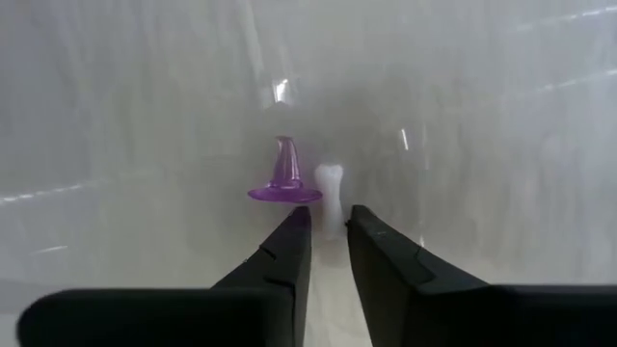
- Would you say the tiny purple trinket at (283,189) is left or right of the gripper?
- left
